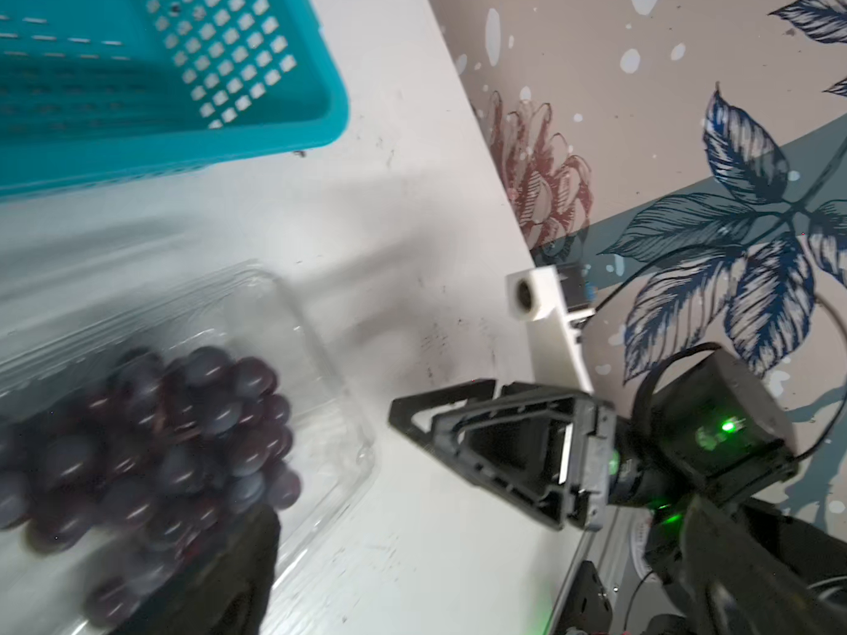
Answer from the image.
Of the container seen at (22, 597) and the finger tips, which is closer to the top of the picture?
the finger tips
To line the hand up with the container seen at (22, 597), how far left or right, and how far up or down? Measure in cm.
18.7 left, then 9.6 down
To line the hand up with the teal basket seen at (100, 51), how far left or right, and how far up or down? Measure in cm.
21.8 left, then 9.2 up
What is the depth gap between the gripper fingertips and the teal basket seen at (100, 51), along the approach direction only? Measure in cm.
20.8
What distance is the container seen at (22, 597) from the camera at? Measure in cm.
17.0
